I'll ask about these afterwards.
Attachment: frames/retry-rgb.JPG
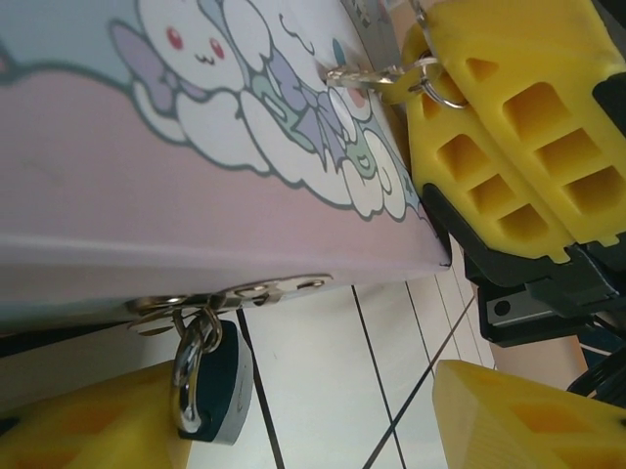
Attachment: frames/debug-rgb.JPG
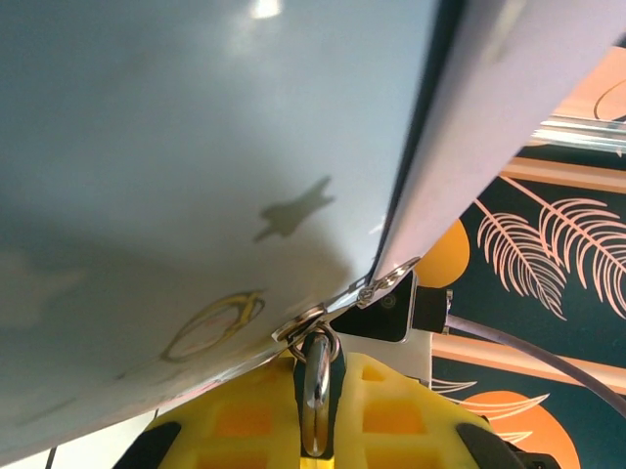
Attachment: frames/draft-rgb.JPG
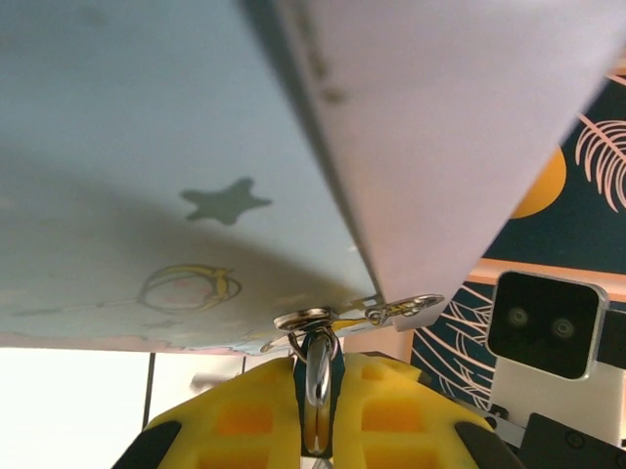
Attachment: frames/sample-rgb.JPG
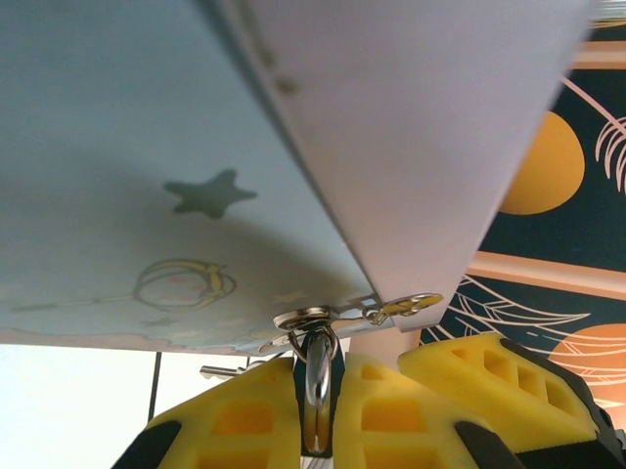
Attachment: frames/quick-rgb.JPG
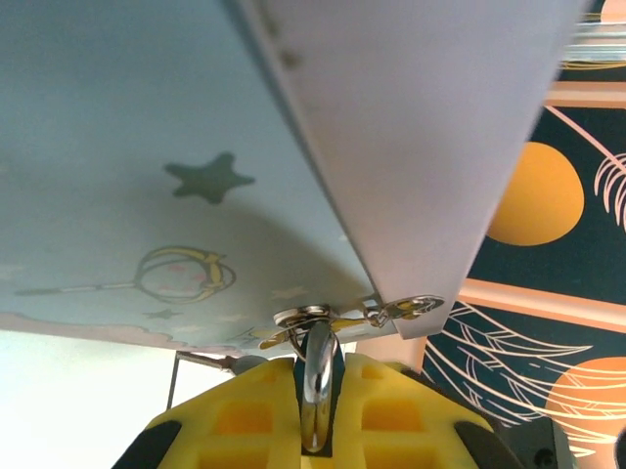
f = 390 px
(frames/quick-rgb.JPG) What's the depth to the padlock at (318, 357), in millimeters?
72 mm
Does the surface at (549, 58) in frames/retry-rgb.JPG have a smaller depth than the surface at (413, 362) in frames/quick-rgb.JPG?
yes
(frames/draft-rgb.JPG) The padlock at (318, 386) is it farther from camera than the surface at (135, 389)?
no
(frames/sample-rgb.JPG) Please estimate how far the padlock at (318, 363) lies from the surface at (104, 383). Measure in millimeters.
119 mm
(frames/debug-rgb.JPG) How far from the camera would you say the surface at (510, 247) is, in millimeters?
704 mm
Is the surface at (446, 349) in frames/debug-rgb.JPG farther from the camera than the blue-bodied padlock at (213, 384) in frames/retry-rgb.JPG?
yes
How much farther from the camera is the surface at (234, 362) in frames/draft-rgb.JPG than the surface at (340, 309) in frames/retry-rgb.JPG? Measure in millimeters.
43 mm
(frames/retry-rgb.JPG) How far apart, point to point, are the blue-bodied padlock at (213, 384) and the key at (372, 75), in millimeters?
75 mm
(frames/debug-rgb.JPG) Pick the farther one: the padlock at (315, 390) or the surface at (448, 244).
the surface at (448, 244)
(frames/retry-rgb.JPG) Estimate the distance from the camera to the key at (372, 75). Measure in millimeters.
84 mm
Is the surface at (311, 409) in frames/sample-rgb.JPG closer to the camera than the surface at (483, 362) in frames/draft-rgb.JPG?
yes
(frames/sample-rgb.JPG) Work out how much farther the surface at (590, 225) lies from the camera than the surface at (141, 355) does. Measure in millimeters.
427 mm
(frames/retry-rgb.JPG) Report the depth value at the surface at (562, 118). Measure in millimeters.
79 mm
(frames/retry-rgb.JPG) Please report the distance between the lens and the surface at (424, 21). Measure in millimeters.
85 mm
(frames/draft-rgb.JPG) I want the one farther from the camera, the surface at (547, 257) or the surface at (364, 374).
the surface at (547, 257)
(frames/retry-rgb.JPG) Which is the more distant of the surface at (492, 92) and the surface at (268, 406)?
the surface at (268, 406)
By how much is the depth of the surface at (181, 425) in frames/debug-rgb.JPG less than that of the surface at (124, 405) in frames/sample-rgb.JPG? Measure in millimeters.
103 mm
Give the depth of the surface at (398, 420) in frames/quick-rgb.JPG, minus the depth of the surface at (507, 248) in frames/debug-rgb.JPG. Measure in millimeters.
-635 mm
